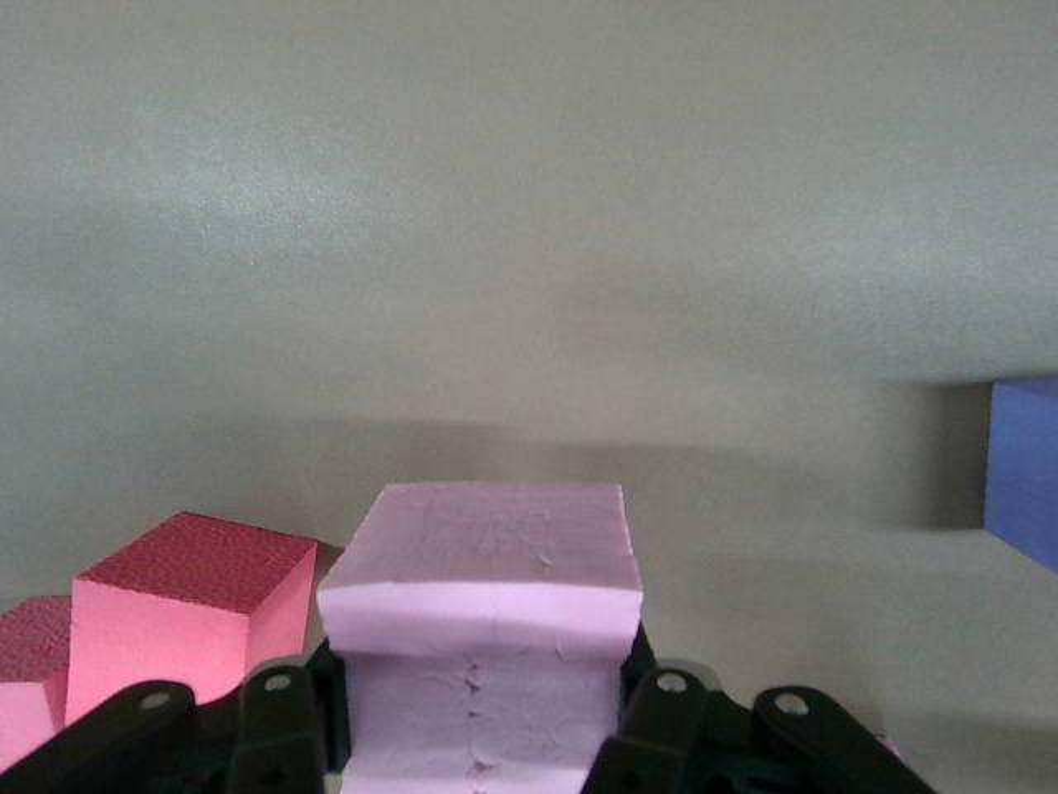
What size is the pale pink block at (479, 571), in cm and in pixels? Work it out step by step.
True size ≈ 6.1 cm
Edge pixels: (331, 571), (637, 571)
Size in pixels = 637 − 331 = 306 px
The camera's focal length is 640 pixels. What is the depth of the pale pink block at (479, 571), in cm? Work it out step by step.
Distance from the camera = focal length × true size / size in pixels = 640 × 6.1 / 306 = 12.8 cm
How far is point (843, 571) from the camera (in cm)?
25.7
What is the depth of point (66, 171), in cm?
23.6
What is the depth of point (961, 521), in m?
0.25
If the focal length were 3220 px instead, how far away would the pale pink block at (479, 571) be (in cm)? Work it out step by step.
Distance from the camera = focal length × true size / size in pixels = 3220 × 6.1 / 306 = 64.2 cm
